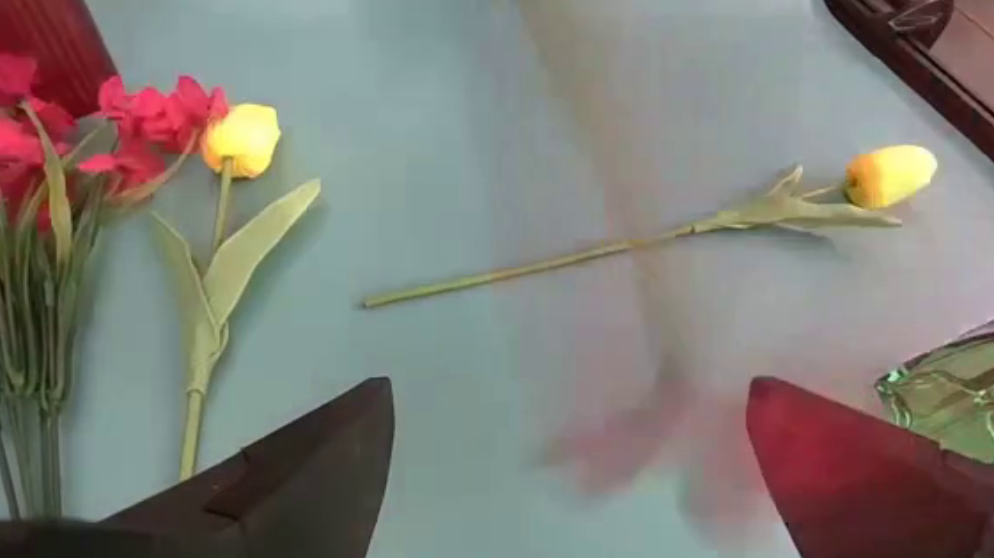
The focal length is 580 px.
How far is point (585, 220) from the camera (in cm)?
30.9
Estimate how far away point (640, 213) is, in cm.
31.7
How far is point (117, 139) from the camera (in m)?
0.293
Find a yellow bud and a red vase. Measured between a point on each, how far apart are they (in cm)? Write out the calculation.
Yellow bud: pixel (241, 137), depth: about 27.7 cm
Red vase: pixel (13, 18), depth: about 26.5 cm
Offset across the image: about 11.3 cm
Depth offset = 27.7 - 26.5 = 1.2 cm
Distance = sqrt(offset across the image^2 + depth offset^2) = sqrt(11.3^2 + 1.2^2) = 11.4 cm
